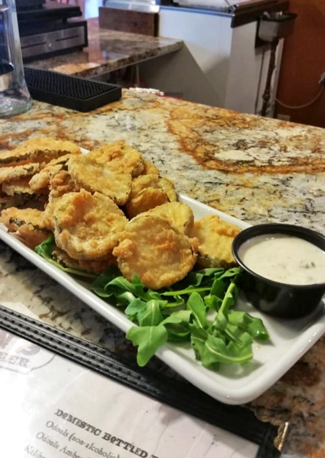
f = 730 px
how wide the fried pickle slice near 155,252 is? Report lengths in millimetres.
Around 48 millimetres.

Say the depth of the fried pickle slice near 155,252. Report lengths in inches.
Around 18 inches.

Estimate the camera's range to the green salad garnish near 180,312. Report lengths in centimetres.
Around 42 centimetres.

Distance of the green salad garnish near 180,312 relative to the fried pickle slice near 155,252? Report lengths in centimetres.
Around 5 centimetres.

